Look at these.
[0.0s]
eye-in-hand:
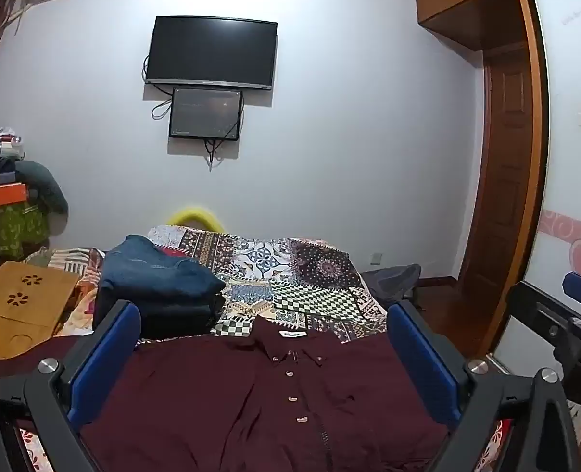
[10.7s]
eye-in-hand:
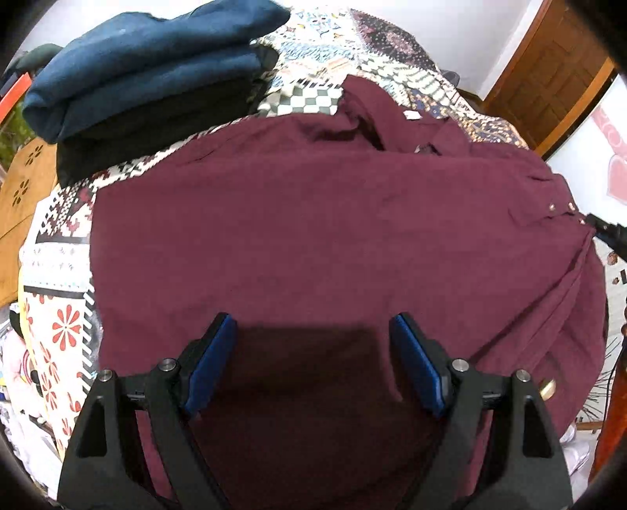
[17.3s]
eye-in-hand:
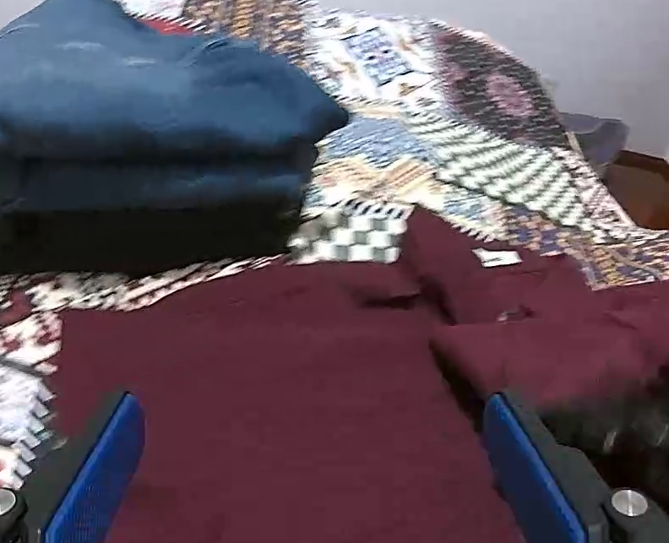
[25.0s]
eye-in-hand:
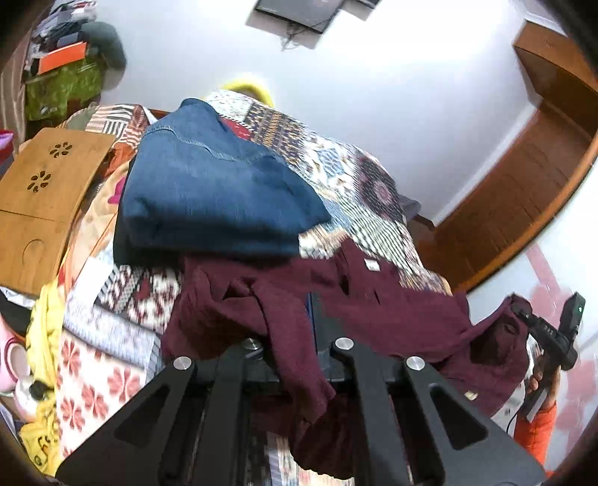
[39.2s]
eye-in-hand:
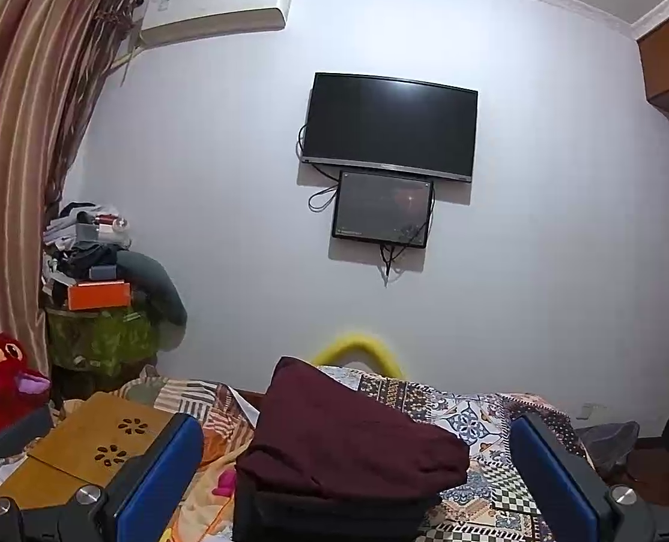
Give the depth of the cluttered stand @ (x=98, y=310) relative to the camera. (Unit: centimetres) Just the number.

129

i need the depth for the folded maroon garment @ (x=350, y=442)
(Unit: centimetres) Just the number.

41

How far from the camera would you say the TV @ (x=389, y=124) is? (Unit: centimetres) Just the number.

151

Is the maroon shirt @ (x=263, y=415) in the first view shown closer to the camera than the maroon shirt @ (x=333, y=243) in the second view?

no

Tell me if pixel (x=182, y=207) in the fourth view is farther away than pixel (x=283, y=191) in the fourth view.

no

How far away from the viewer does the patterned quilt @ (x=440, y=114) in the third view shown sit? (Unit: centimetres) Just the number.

68

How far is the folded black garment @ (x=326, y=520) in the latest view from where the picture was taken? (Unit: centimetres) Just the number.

38

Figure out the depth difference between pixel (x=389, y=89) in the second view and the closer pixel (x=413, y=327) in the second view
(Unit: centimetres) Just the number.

19

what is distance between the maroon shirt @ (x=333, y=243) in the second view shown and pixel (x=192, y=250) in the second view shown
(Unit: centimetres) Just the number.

9

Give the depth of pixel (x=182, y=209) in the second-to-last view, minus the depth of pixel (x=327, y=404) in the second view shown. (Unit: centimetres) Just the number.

9

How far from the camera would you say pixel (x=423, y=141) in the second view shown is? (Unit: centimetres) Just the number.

24

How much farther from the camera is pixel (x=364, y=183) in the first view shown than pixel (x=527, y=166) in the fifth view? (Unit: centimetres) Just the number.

41

